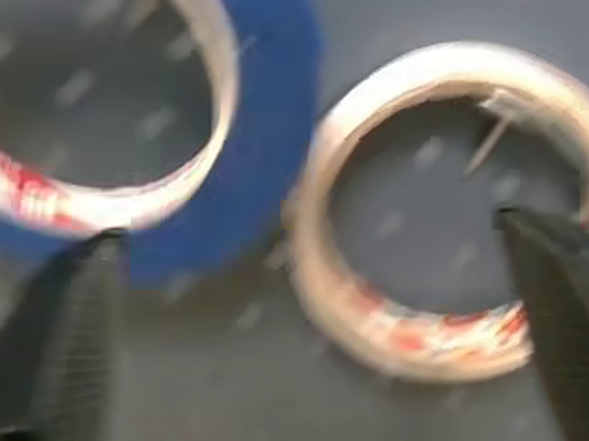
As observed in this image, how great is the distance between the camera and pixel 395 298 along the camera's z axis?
9.38 inches

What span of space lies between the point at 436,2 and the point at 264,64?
54mm

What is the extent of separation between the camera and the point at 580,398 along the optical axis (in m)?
0.103

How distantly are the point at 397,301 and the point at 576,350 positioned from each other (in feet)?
0.443

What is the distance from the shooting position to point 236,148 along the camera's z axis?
0.192 metres

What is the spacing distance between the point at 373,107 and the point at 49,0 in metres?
0.101

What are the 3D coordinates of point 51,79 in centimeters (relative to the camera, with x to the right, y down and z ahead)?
(-7.5, -4.4, 22.4)

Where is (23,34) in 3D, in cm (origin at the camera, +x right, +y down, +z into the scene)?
(-8.2, -5.6, 21.8)

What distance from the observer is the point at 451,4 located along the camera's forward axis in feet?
0.654

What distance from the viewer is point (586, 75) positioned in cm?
20.6

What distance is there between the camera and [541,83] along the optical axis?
0.198m

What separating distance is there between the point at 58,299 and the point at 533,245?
0.074 m

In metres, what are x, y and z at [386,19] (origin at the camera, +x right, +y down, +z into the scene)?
(0.025, -0.055, 0.201)

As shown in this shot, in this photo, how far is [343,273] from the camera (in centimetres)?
23.1

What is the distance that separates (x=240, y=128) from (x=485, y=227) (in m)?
0.085

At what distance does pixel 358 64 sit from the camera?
0.206 metres

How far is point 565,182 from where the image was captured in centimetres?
21.9
